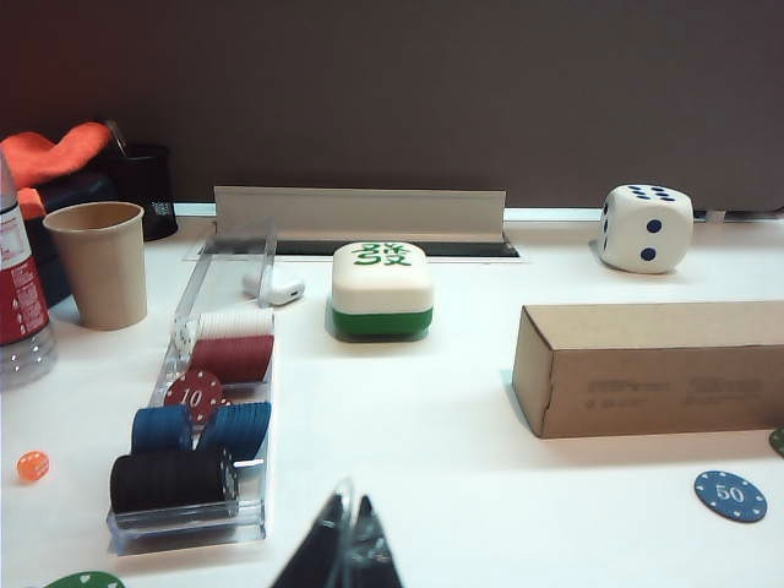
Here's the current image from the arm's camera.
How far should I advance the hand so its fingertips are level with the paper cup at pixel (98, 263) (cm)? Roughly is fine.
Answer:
33 cm
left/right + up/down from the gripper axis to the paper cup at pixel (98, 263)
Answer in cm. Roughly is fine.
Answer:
left by 24 cm, down by 11 cm
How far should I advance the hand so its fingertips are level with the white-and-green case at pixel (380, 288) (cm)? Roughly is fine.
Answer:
33 cm
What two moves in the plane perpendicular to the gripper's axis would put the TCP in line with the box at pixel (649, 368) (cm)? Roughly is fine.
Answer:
right by 16 cm, down by 13 cm
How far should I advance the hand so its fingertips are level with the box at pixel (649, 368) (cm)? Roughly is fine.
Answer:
22 cm
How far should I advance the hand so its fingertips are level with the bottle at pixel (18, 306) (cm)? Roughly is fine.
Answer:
27 cm
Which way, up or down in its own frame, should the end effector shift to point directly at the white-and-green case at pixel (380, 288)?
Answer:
down
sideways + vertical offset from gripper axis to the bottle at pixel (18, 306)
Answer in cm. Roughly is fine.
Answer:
left by 26 cm, down by 11 cm
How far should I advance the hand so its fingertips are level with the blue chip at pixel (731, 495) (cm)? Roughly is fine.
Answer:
17 cm
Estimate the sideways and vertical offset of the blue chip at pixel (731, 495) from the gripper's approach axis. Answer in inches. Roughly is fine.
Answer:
right by 8 in, down by 7 in
